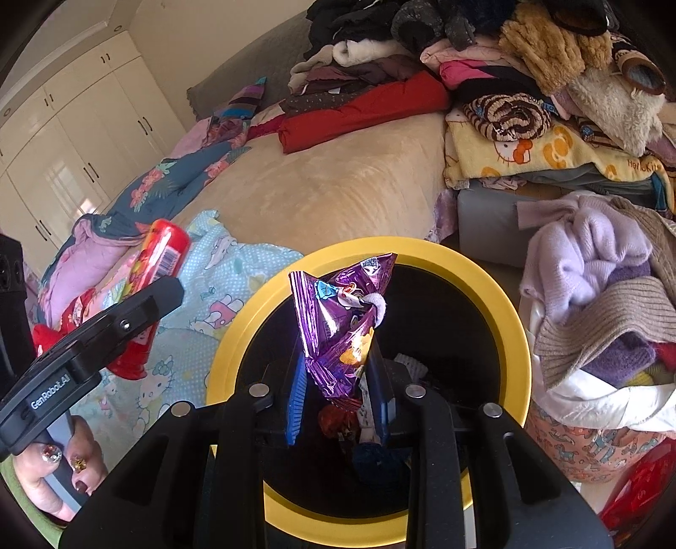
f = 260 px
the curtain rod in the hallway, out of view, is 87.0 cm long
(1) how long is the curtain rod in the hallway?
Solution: 87.0 cm
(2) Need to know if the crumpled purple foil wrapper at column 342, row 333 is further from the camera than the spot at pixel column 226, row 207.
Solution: No
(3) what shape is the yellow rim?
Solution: round, like a ring
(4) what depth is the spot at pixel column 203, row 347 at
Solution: 0.292 m
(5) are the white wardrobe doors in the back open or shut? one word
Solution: shut
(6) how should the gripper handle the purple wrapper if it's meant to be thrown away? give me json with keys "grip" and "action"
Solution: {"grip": "pinch it lightly between the jaws", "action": "keep it over the bin and open the jaws to let it drop"}
